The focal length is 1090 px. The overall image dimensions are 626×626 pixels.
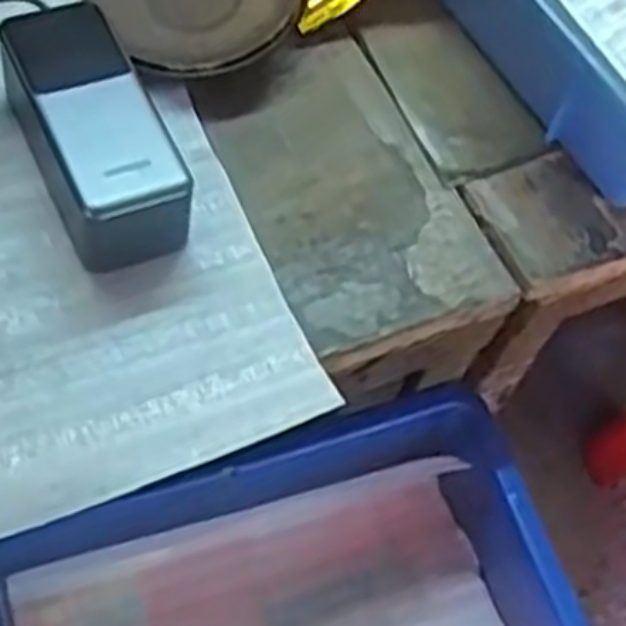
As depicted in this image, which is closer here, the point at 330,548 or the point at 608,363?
the point at 330,548

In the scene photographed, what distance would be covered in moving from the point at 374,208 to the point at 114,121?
140 millimetres

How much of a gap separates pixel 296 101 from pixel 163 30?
81mm

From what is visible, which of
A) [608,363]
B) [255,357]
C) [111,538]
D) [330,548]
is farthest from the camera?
[608,363]

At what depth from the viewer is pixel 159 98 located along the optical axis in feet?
1.84

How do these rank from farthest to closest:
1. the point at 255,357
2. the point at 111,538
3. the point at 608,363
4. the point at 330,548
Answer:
the point at 608,363, the point at 330,548, the point at 111,538, the point at 255,357

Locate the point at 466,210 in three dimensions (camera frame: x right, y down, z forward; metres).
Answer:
(0.080, -0.054, 0.571)

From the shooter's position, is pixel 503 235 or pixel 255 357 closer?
pixel 255 357

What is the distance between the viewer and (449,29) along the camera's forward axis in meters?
0.63

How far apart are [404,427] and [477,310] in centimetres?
9.1

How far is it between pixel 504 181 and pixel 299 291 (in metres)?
0.14

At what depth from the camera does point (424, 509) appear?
633mm

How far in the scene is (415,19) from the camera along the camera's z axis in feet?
2.07

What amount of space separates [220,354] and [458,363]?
159 mm

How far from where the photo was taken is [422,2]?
628 millimetres

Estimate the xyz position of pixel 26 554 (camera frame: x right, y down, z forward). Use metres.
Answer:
(-0.140, 0.118, 0.537)

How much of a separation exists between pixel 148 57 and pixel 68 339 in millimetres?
163

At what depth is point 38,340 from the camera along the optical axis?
19.17 inches

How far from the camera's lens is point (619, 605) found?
1.10 meters

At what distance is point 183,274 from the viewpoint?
52.2 centimetres

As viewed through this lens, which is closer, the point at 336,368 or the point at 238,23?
the point at 336,368

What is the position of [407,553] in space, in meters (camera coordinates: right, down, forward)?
(0.053, 0.135, 0.619)

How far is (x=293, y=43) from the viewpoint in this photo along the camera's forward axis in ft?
2.00
